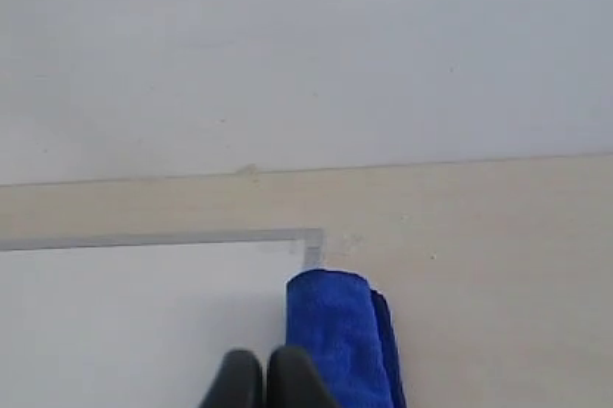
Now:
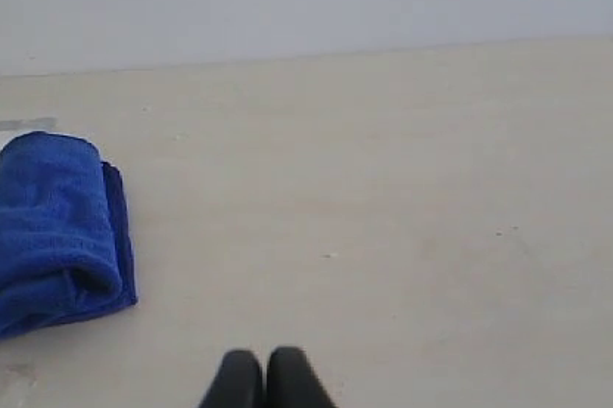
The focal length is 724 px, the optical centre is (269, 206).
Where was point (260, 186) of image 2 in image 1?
[519, 325]
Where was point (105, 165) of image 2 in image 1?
[373, 295]
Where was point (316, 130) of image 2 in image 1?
[574, 256]
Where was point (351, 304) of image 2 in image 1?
out of view
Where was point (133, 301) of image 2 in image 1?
out of view
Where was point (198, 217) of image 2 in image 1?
[461, 358]
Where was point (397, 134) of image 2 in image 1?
out of view
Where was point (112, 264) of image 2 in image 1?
out of view
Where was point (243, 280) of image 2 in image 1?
out of view
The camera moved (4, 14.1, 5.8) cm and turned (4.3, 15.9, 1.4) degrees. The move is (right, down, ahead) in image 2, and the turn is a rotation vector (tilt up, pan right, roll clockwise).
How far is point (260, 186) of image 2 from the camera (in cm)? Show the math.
Same point in image 1: (519, 325)
Lens distortion: small
Corrected for the turn = (519, 325) rotated by (-4.3, -15.9, -1.4) degrees = (314, 370)
Disparity in y = 370 − 186 = 184 px
Pixels from centre = 370 − 206 = 164 px
Depth = (focal length × move down − pixels from centre × move ahead) ÷ disparity = (724 × 14.1 − 164 × 5.8) ÷ 184 = (10208.4 − 951.2) ÷ 184 = 9257.2 ÷ 184 = 50.3 cm
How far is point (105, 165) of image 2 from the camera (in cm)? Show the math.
Same point in image 1: (373, 295)
Lens distortion: small
Corrected for the turn = (373, 295) rotated by (-4.3, -15.9, -1.4) degrees = (174, 351)
Disparity in y = 351 − 165 = 186 px
Pixels from centre = 351 − 206 = 145 px
Depth = (focal length × move down − pixels from centre × move ahead) ÷ disparity = (724 × 14.1 − 145 × 5.8) ÷ 186 = (10208.4 − 841) ÷ 186 = 9367.4 ÷ 186 = 50.4 cm
